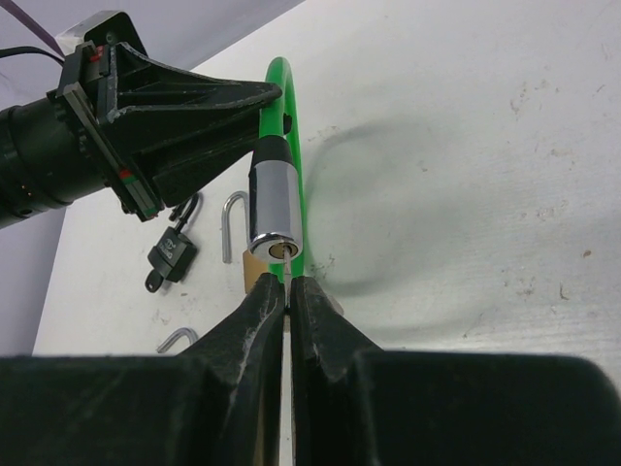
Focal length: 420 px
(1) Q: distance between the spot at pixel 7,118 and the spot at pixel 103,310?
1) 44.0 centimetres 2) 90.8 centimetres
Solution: 1
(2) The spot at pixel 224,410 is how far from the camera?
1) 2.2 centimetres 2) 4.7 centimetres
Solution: 2
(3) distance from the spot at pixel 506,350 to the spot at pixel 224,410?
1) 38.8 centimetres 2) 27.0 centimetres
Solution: 2
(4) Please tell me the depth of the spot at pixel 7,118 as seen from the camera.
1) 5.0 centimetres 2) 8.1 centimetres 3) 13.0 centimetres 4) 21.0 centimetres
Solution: 4
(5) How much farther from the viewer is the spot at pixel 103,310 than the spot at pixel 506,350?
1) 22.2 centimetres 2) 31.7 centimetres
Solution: 2
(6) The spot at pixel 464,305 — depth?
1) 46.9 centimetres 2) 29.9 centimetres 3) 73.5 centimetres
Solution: 2
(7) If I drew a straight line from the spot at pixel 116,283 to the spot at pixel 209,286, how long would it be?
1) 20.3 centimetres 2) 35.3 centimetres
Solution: 1
